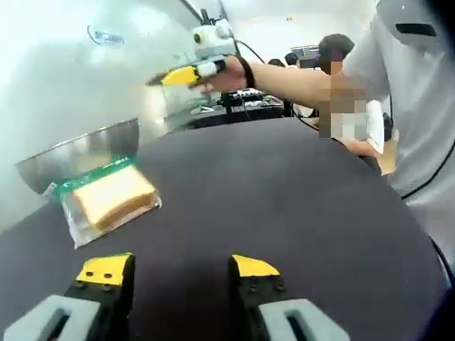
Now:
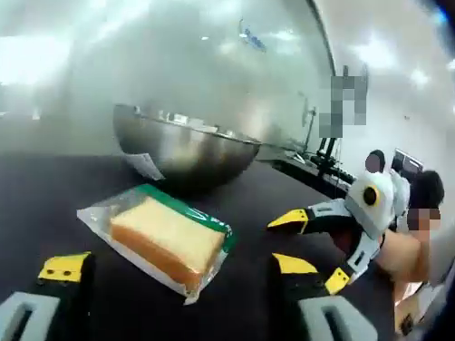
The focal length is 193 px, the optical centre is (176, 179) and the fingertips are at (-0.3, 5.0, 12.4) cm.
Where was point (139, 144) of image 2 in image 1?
[45, 179]
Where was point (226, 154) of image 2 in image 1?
[109, 141]
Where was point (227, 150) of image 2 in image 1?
[109, 137]
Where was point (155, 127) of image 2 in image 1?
[48, 157]
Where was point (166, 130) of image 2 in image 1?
[56, 154]
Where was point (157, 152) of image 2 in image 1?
[59, 177]
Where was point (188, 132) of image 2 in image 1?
[73, 144]
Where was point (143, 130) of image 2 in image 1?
[41, 167]
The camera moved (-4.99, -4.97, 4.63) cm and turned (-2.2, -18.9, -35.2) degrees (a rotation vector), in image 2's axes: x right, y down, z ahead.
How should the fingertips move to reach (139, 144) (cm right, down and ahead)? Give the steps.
Same point in image 1: (45, 179)
Lens distortion: too large to triangulate
Estimated depth: about 25.8 cm
Right of the camera: about -5.1 cm
Down from the camera: about -4.8 cm
From the fingertips = (right, down, depth) - fingertips = (-5.1, -4.8, 25.8) - (-0.3, 5.0, 12.4) = (-4.8, -9.8, 13.4) cm
If I closed now, would that point be between the fingertips? no
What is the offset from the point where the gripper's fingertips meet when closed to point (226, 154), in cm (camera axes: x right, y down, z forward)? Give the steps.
Same point in image 1: (109, 141)
Lens distortion: too large to triangulate
Estimated depth: about 24.0 cm
Right of the camera: about 6.4 cm
Down from the camera: about -3.2 cm
From the fingertips = (right, down, depth) - fingertips = (6.4, -3.2, 24.0) - (-0.3, 5.0, 12.4) = (6.7, -8.2, 11.6) cm
If I closed now, would that point be between the fingertips? no
